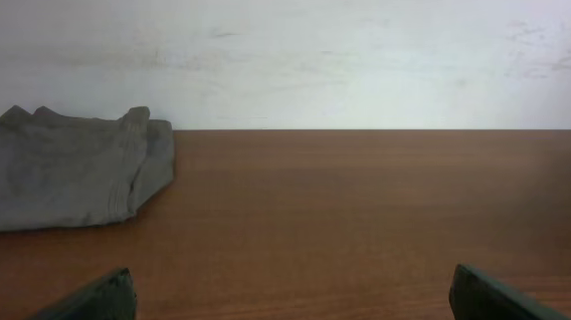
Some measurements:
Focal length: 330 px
Prompt: Depth-wise, how much farther is the spot at pixel (518, 179) than the spot at pixel (0, 213)?
Response: About 0.142 metres further away.

Prompt: Depth-wise, how much farther is the spot at pixel (365, 16) than the spot at pixel (52, 278)?
Response: About 0.244 metres further away.

Prompt: How much distance separates the camera from the spot at pixel (341, 172)?
Response: Around 0.504 metres.

